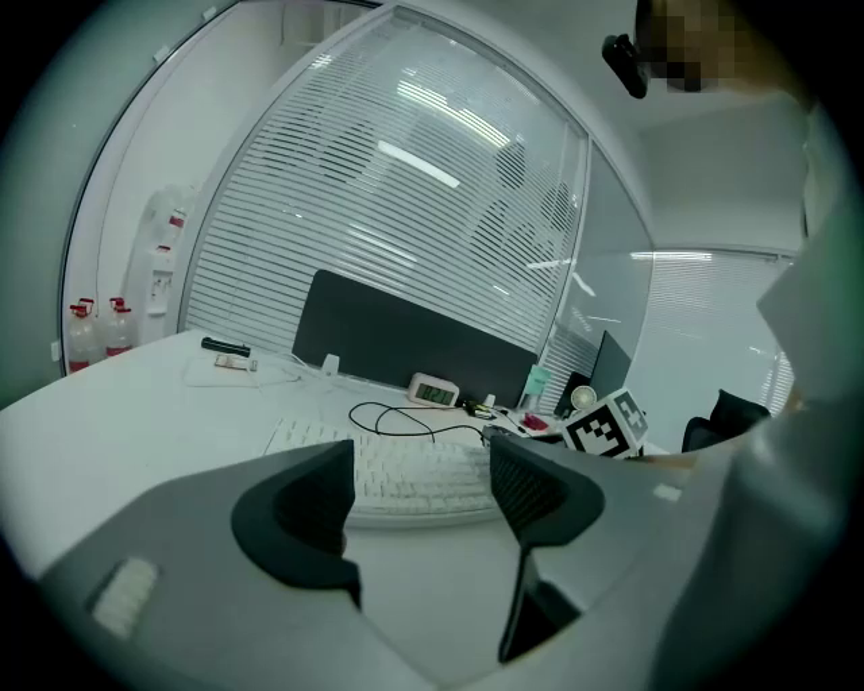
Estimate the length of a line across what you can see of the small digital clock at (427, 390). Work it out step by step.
Physical span ≈ 13.6 cm
Endpoints: (410, 385), (456, 399)
Span in pixels = √((456 - 410)² + (399 - 385)²) = 48 px
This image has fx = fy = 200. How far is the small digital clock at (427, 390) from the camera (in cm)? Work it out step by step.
Distance from the camera = focal length × physical span / span in pixels = 200 × 13.6 / 48 = 56.7 cm
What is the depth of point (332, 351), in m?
0.486
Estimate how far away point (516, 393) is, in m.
0.745
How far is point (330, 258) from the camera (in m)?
0.485
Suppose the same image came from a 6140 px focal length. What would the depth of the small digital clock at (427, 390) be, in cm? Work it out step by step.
Distance from the camera = focal length × physical span / span in pixels = 6140 × 13.6 / 48 = 1739.7 cm
